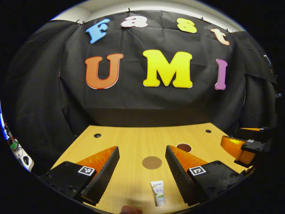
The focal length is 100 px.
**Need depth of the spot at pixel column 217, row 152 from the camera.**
31.8 centimeters

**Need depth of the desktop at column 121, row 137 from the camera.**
51.1 centimeters

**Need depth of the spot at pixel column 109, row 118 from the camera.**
61.3 centimeters

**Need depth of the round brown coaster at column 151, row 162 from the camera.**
32.7 centimeters

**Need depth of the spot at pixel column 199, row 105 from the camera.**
61.3 centimeters

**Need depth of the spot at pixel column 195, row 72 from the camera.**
55.3 centimeters

